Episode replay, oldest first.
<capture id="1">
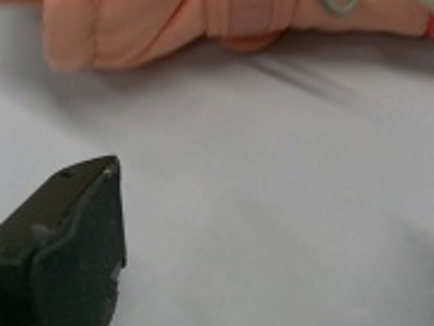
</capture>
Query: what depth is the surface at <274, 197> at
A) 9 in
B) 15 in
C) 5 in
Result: C
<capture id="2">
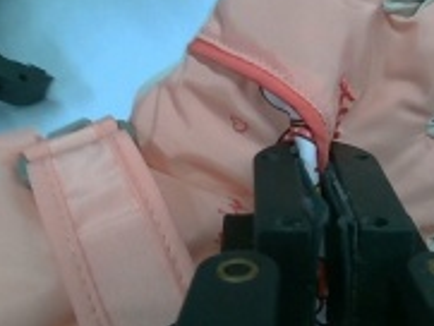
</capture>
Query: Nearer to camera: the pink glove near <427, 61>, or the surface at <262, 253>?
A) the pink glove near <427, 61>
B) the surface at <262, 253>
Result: B
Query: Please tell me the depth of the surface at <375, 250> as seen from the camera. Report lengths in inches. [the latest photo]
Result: 3 in.
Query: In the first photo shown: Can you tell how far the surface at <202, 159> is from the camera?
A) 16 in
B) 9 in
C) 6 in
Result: C
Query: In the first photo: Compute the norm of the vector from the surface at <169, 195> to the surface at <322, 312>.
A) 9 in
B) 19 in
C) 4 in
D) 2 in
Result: D
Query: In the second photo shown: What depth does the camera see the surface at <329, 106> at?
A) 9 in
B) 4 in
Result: B
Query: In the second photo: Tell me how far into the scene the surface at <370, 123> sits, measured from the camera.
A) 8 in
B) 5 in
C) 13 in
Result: B
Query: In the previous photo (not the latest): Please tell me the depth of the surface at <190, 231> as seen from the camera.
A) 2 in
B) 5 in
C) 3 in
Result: B
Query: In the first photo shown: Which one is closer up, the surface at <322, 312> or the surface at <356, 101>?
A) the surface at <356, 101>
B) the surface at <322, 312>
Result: B
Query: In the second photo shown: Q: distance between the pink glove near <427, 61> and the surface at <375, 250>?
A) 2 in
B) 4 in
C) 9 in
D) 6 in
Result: A
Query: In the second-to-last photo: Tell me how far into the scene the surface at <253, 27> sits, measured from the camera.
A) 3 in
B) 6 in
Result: B
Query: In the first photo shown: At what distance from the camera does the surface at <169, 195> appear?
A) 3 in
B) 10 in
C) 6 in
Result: C
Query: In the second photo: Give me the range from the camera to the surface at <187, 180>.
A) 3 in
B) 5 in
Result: B
